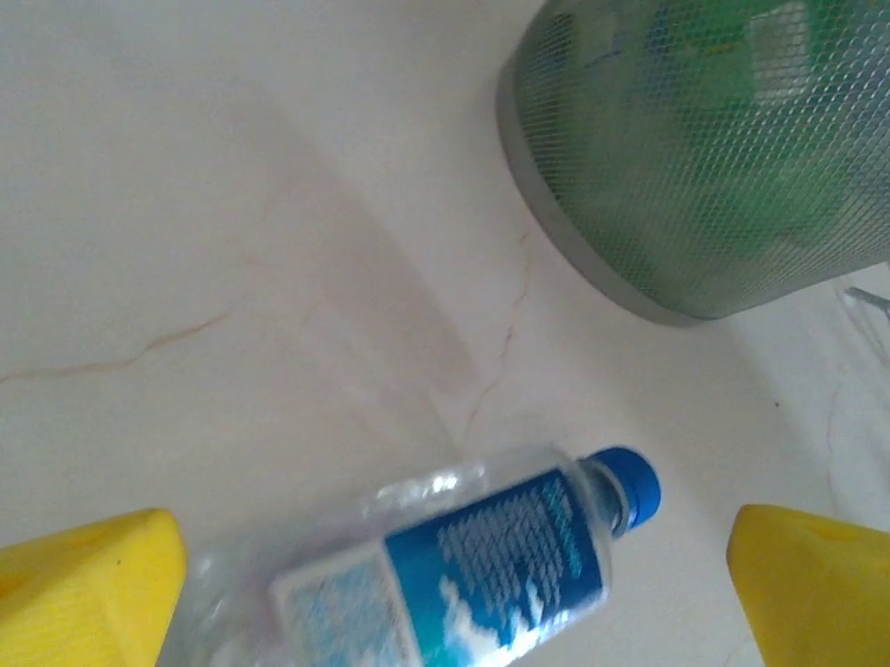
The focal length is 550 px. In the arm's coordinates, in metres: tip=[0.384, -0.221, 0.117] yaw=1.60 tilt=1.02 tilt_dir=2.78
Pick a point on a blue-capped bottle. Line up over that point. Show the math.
Blue-capped bottle: at (459, 563)
Going straight down, the gripper lands at: (348, 556)
Offset right in the image: about 0.029 m
Offset up in the image: about -0.001 m
Image right, in the arm's axes = (cos(yaw), sin(yaw)) = (cos(1.60), sin(1.60)) = (-0.029, 1.000)
Image up, in the arm's axes = (-sin(yaw), cos(yaw)) = (-1.000, -0.029)
Move = offset right * image right + offset up * image up = 0.029 * (-0.029, 1.000) + (-0.001) * (-1.000, -0.029) = (0.000, 0.029) m
New position = tip + move = (0.384, -0.221) + (0.000, 0.029) = (0.384, -0.192) m
Distance to move = sqrt(0.000^2 + 0.029^2) = 0.029 m
Lined up already (within 0.02 m)? 0.029 >= 0.02, so no
